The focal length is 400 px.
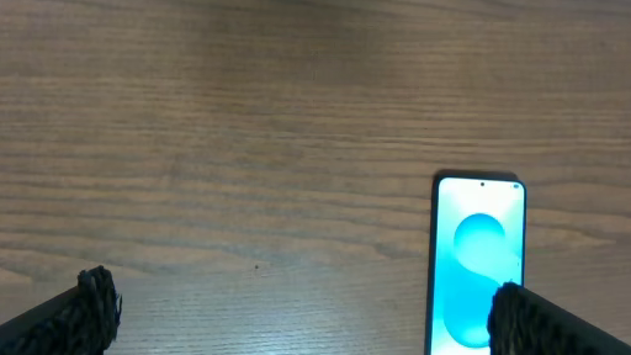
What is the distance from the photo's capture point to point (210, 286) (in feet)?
0.940

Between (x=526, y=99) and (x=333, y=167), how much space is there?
0.570ft

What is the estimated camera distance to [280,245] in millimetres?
296

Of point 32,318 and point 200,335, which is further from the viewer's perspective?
point 200,335

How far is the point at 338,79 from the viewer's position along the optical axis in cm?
30.7

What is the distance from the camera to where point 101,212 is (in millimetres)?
276

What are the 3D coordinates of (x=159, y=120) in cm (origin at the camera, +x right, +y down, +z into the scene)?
(-11.3, -4.1, 28.4)

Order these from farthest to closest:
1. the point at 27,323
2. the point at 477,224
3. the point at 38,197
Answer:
the point at 477,224
the point at 38,197
the point at 27,323

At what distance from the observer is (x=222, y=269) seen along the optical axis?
0.288 m

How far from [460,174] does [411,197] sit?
1.79 inches

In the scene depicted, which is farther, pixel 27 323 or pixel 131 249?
pixel 131 249

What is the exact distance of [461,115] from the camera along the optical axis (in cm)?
32.3

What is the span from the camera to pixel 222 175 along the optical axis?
290mm

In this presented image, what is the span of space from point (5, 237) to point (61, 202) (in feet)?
0.138

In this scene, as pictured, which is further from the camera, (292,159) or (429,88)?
(429,88)

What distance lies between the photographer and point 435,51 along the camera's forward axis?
12.63 inches

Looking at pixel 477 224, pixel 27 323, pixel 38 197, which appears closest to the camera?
pixel 27 323

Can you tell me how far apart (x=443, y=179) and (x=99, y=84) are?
263mm

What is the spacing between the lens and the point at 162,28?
0.937 ft

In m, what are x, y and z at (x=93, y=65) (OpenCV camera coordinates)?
(-0.159, -0.080, 0.277)

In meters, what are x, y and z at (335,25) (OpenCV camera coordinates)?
(0.016, -0.118, 0.308)

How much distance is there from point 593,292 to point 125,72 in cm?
40.9

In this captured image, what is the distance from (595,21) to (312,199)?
0.958ft
